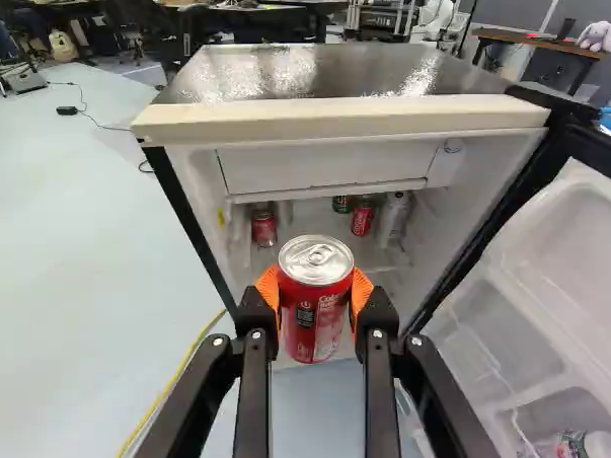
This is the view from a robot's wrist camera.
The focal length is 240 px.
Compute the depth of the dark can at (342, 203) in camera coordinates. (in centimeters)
70.2 centimeters

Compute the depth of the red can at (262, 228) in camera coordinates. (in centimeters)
59.5 centimeters

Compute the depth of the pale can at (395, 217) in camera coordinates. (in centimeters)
55.4 centimeters

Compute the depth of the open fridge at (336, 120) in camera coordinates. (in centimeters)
23.8 centimeters

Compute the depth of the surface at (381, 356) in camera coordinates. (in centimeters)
11.1 centimeters

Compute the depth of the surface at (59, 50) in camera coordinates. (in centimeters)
375.5 centimeters

